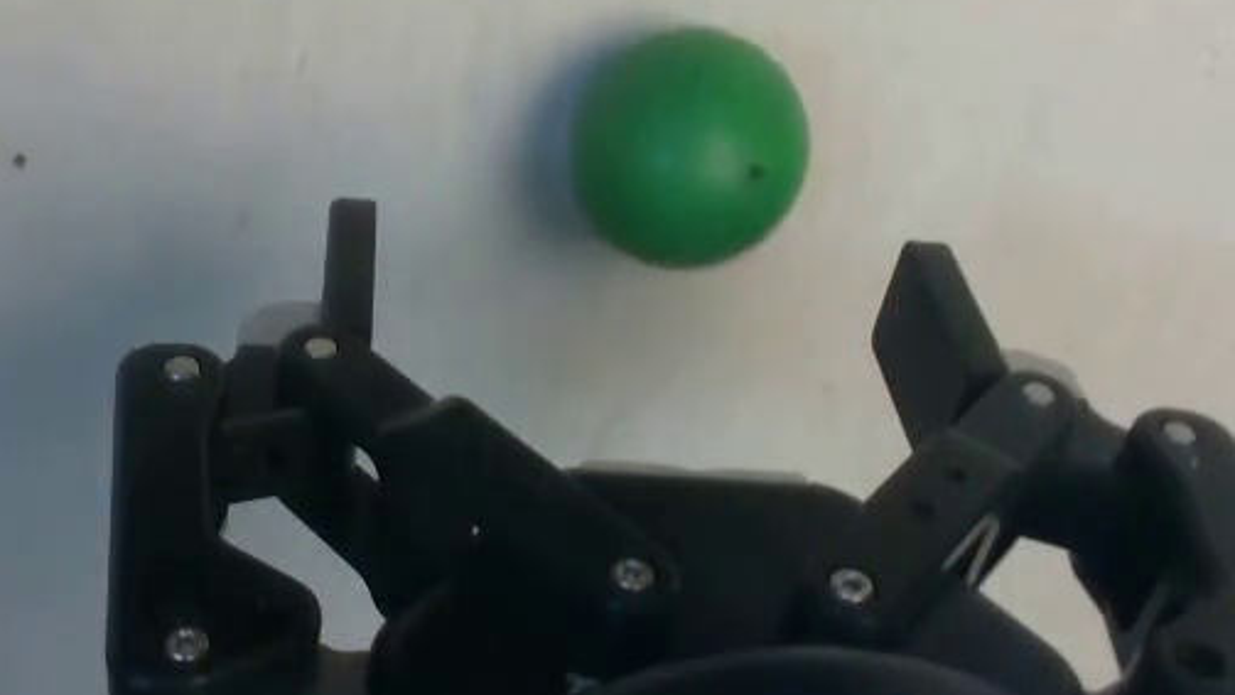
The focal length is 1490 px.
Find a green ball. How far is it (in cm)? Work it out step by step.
Pixel: (693, 148)
Endpoints: (688, 28), (688, 266)
Span in pixels = 266 - 28 = 238 px
True span: about 4.1 cm
Distance from the camera = focal length * true span / span in pixels = 1490 * 4.1 / 238 = 25.7 cm
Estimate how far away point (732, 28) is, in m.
0.281
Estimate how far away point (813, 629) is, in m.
0.132
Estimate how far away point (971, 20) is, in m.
0.286
